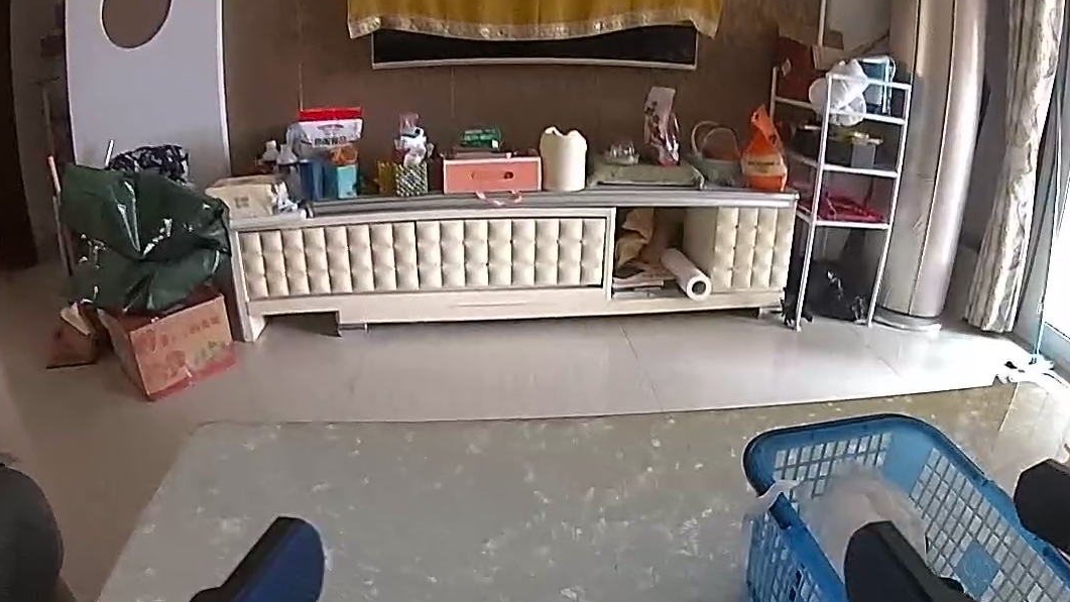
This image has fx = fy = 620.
1. With respect to the image's vertical axis, is the white sideboard seen at x=370, y=258 displaced down or up from the blue basket seen at x=1009, y=572?
Up
2. Toward which side of the frame must the white sideboard seen at x=370, y=258 be moved to get to the blue basket seen at x=1009, y=572? Say left or right.
Right
3. Does the white sideboard seen at x=370, y=258 measure less than 24 inches in width? Return a boolean.
True
4. Is the white sideboard seen at x=370, y=258 farther from or closer to the camera than the blue basket seen at x=1009, y=572? State which.
Farther
